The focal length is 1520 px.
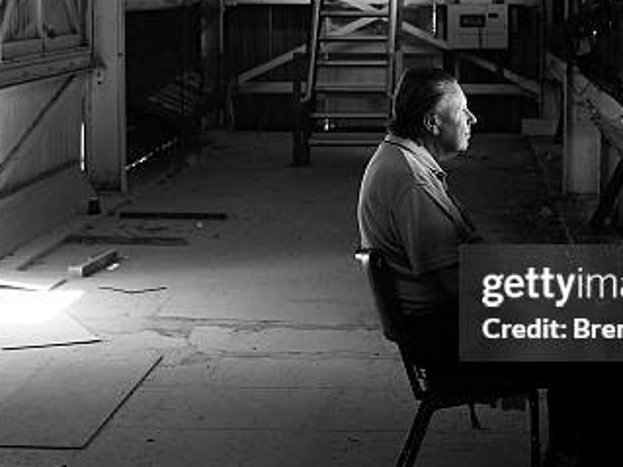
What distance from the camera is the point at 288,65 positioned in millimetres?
18959

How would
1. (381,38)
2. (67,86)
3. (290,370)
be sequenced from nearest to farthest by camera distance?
(290,370) → (67,86) → (381,38)

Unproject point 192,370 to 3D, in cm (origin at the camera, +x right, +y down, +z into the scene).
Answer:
(-57, 65, 729)

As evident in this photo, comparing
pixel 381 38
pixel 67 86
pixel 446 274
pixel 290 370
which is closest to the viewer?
pixel 446 274

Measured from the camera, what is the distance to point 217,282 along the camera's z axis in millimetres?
9422

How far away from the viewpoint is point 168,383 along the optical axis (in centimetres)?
704

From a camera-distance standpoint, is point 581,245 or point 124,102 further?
point 124,102

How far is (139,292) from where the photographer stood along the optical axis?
912 cm

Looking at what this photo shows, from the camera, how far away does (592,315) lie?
7349 millimetres

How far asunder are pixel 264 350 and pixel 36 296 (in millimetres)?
1937

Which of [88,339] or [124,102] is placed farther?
[124,102]

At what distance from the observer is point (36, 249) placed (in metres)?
10.4

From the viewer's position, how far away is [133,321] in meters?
8.34

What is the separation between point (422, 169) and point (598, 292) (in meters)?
3.15

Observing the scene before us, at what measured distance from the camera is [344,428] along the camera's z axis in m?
6.28

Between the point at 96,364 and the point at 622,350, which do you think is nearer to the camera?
the point at 622,350

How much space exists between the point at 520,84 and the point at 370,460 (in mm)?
12903

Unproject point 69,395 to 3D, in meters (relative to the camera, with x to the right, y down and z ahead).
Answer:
(-1.07, 0.72, 6.80)

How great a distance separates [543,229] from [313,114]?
190 inches

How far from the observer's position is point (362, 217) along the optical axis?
5152 mm

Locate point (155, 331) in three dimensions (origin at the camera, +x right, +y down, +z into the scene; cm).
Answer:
(-83, 52, 810)

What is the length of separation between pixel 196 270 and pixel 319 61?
24.2 feet

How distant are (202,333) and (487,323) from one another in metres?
3.19
